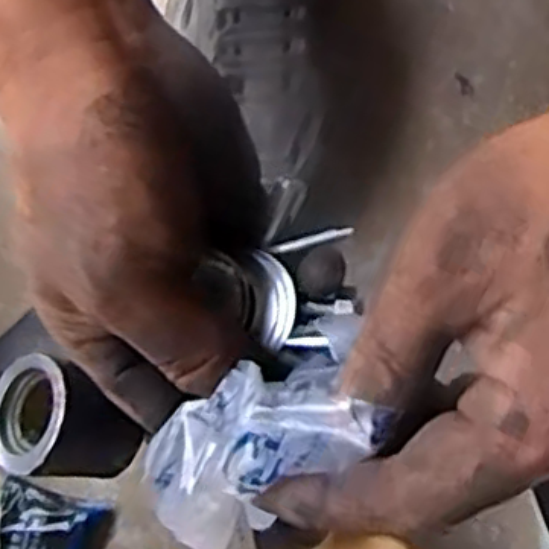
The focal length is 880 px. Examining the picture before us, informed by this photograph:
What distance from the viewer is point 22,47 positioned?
0.253 metres

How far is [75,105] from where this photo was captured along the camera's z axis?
251 mm

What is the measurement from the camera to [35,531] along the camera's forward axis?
47.2 centimetres

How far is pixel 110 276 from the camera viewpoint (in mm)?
245

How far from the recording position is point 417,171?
0.515 m

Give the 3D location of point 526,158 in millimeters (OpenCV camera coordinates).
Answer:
(63, -29, 212)

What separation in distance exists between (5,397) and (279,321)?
13.5 centimetres

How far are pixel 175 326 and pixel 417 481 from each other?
81mm

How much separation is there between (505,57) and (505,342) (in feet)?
1.191

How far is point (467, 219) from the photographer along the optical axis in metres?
0.210

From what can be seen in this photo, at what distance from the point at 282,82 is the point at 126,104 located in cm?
23.4

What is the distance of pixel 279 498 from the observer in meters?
0.237

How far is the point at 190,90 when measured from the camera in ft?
0.910

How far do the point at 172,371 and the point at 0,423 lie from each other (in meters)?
0.126

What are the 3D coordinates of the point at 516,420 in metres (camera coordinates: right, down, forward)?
(0.057, 0.034, 0.204)

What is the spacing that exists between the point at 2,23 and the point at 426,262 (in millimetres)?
138

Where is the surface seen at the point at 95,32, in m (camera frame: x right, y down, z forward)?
(-0.052, -0.071, 0.259)

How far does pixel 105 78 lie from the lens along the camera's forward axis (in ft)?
0.838
